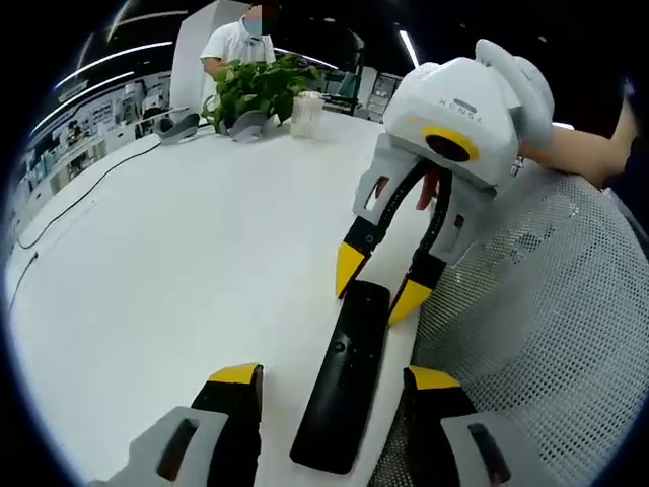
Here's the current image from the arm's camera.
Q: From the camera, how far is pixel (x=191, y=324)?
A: ~5.3 inches
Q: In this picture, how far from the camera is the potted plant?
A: ~16.4 inches
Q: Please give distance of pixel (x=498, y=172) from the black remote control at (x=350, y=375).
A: ~5.7 inches
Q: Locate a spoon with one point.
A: not in view
